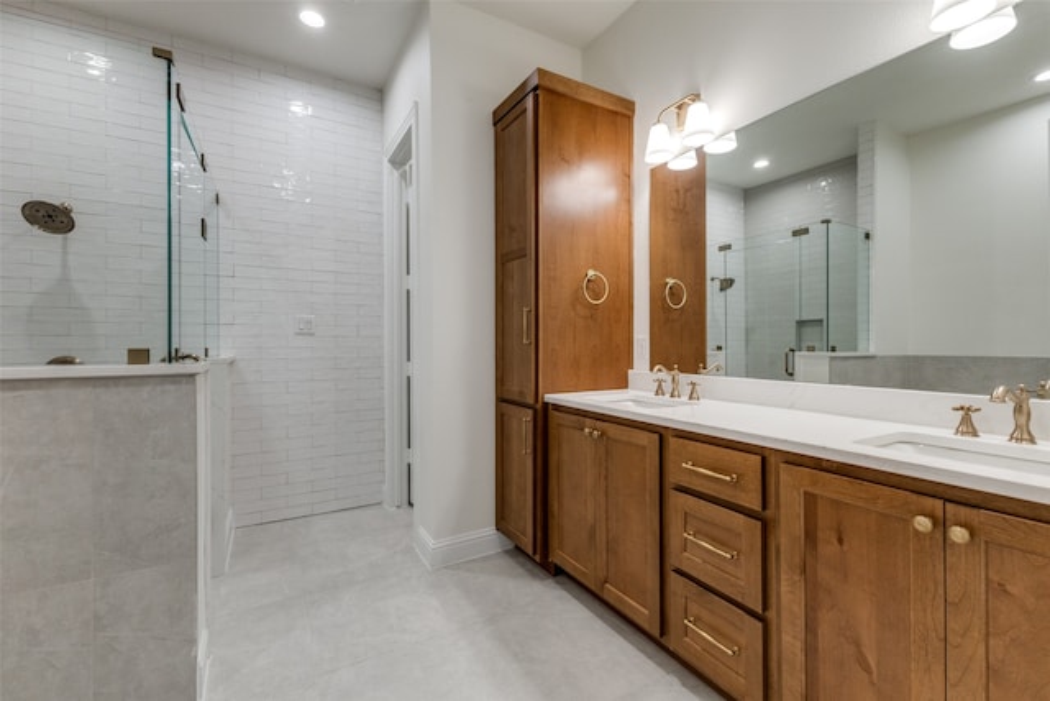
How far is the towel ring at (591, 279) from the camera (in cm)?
227.7
